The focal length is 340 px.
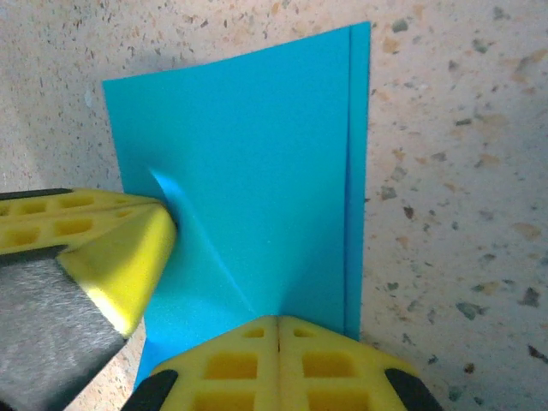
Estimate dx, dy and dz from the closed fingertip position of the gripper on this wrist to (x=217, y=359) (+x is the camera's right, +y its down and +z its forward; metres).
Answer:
(-0.014, -0.002, -0.021)

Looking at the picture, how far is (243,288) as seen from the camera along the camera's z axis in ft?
0.334

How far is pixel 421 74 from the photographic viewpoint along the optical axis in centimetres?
6.2

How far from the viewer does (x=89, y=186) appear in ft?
0.553

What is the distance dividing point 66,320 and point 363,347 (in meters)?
0.076

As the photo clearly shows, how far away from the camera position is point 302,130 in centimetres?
7.8

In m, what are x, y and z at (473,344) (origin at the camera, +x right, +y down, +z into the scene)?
(0.037, 0.026, 0.063)

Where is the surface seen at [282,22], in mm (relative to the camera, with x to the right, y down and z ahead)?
(2, -45, 80)

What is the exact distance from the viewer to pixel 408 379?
60mm

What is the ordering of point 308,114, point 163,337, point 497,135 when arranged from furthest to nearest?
point 163,337 → point 308,114 → point 497,135

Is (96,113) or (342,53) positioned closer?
(342,53)

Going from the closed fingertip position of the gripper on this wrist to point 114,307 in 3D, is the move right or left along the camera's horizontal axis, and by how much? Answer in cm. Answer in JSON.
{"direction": "left", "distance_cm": 4.7}

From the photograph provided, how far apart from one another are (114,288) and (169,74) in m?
0.066

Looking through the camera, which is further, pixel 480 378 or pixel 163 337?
pixel 163 337

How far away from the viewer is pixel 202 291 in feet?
0.383

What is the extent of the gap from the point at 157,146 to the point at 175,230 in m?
0.030

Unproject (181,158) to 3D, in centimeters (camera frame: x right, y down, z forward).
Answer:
(-3.0, -1.6, 10.9)

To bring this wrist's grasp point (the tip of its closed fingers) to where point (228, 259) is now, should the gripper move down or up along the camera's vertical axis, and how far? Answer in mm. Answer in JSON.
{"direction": "up", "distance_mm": 19}

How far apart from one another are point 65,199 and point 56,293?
4.2 centimetres

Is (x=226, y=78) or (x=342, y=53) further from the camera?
(x=226, y=78)

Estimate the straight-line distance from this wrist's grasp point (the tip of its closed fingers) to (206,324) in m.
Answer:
0.037

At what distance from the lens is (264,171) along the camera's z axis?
8.8 centimetres

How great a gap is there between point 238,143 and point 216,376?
0.058 m

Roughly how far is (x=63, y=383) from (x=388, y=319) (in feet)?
0.296

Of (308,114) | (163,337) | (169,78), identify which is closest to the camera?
(308,114)

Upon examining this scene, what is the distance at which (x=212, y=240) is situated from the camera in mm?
107

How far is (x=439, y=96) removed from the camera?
0.198 ft
